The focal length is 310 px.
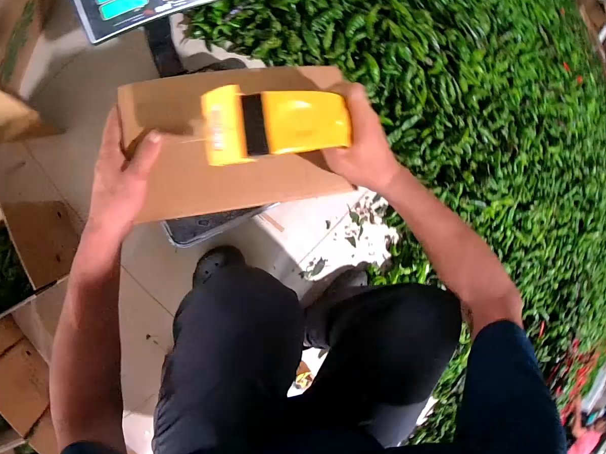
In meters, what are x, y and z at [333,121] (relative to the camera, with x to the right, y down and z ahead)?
(0.032, -0.103, 0.293)

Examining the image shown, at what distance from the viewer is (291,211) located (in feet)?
2.428

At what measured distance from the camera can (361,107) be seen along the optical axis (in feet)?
1.000

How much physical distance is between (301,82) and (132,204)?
0.249m

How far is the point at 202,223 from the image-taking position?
1.949ft

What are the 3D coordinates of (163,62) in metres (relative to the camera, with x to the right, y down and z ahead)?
(-0.294, -0.360, 0.556)

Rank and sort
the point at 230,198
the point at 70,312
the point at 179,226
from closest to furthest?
the point at 70,312
the point at 230,198
the point at 179,226

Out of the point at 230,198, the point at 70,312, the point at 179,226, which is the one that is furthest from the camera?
the point at 179,226

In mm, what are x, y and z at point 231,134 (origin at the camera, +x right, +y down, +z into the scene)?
(-55, -73, 230)

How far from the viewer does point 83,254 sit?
0.253 m

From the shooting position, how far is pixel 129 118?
0.976 ft

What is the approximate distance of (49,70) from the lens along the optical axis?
0.500 meters

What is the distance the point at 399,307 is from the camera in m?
0.357

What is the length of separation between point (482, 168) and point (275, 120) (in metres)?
0.730

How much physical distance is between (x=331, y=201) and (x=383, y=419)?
0.530 meters

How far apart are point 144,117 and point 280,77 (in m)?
0.173

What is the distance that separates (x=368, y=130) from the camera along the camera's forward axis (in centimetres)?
31.5

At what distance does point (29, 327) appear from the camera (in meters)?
0.527

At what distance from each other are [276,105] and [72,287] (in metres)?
0.271

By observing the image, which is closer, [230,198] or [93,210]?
[93,210]

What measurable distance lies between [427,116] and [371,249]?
0.379 meters

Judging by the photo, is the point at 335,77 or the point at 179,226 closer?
the point at 335,77
